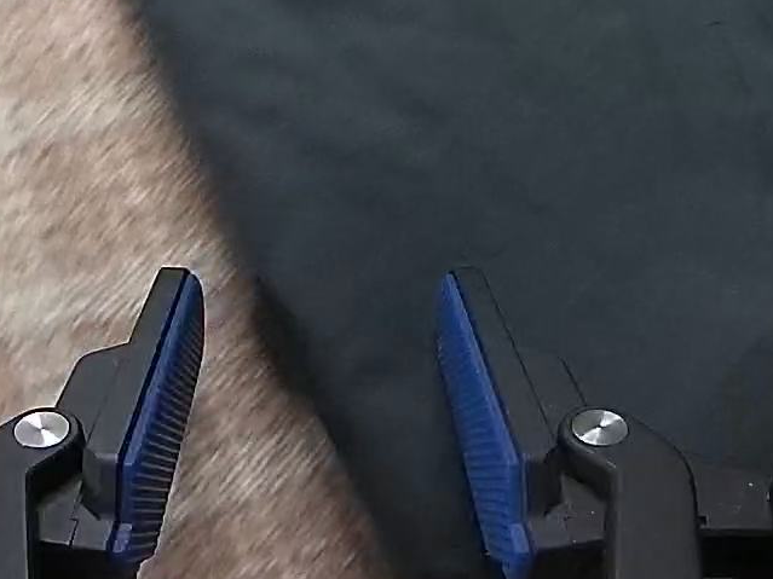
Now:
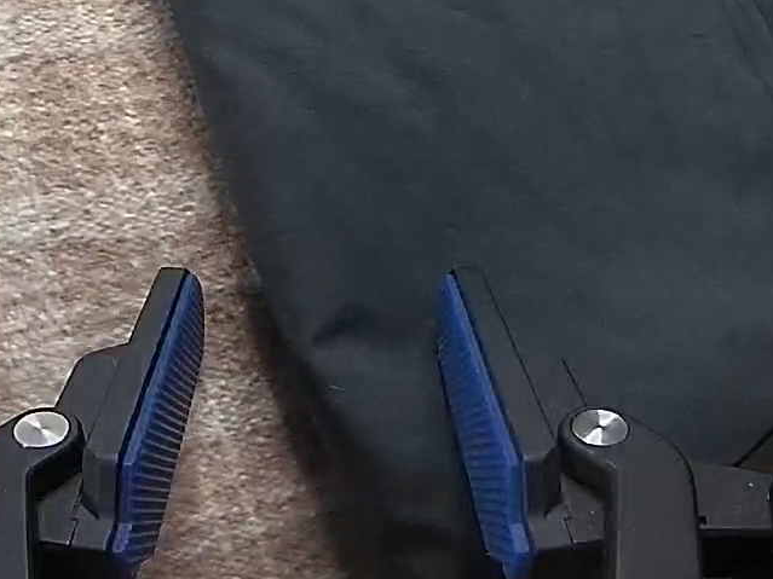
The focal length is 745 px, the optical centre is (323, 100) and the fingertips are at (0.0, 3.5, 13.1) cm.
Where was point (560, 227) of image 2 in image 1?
[570, 243]
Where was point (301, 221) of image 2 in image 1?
[306, 276]
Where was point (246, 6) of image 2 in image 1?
[235, 66]
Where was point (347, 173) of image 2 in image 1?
[347, 218]
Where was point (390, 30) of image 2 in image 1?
[383, 67]
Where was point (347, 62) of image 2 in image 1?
[340, 106]
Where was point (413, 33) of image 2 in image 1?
[407, 66]
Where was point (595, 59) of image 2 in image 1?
[602, 64]
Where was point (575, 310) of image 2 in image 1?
[590, 324]
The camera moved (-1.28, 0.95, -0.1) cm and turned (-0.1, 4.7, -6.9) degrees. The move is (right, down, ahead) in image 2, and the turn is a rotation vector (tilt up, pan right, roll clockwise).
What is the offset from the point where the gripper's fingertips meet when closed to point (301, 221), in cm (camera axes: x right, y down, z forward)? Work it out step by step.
In image 1: (306, 276)
Lens distortion: small
With the camera's turn undone = (306, 276) rotated by (0.1, -4.7, 6.9) degrees = (224, 269)
Disparity in x = 224 - 301 = -77 px
Pixels from centre = 224 - 323 = -99 px
Depth = (focal length · move right - pixels from centre · move ahead) / disparity = (745 · (-1.28) - (-99) · (-0.1)) / (-77) = (-953.6 - 9.9) / (-77) = -963.5 / (-77) = 12.5 cm
Right of the camera = (x - centre x) · depth / focal length = (301 - 323) · 12.5 / 745 = -0.4 cm
Down from the camera = (y - centre y) · depth / focal length = (221 - 100) · 12.5 / 745 = 2.0 cm
From the fingertips = (right, down, depth) - fingertips = (-0.4, 2.0, 12.5) - (0.0, 3.5, 13.1) = (-0.4, -1.5, -0.6) cm
Between the fingers? maybe
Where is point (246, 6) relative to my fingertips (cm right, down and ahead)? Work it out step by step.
In image 1: (235, 66)
Lens distortion: small
With the camera's turn undone = (235, 66) rotated by (0.1, -4.7, 6.9) degrees = (177, 50)
Disparity in x = 177 - 246 = -69 px
Pixels from centre = 177 - 323 = -146 px
Depth = (focal length · move right - pixels from centre · move ahead) / disparity = (745 · (-1.28) - (-146) · (-0.1)) / (-69) = (-953.6 - 14.6) / (-69) = -968.2 / (-69) = 14.0 cm
Right of the camera = (x - centre x) · depth / focal length = (246 - 323) · 14.0 / 745 = -1.4 cm
Down from the camera = (y - centre y) · depth / focal length = (6 - 100) · 14.0 / 745 = -1.8 cm
From the fingertips = (right, down, depth) - fingertips = (-1.4, -1.8, 14.0) - (0.0, 3.5, 13.1) = (-1.4, -5.3, 0.9) cm
Between the fingers? no
